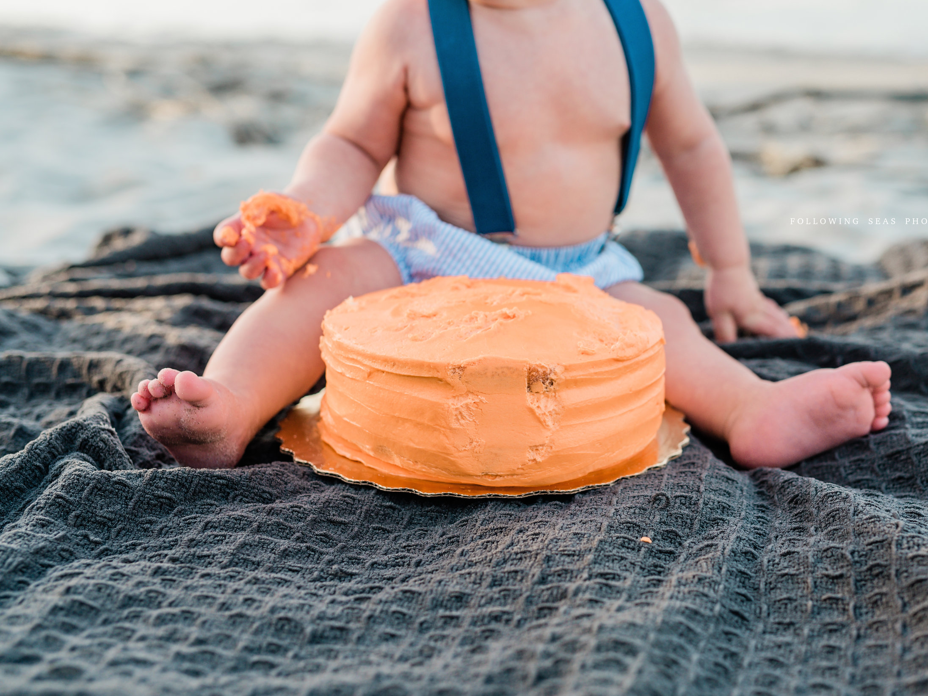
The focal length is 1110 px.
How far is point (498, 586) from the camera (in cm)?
55.9
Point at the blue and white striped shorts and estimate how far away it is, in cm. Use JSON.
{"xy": [476, 251], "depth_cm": 79.1}
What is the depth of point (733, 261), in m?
0.90
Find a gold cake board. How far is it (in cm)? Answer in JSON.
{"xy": [362, 474], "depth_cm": 66.3}
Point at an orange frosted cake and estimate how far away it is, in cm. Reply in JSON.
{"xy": [491, 379], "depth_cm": 62.5}
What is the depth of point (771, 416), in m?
0.72
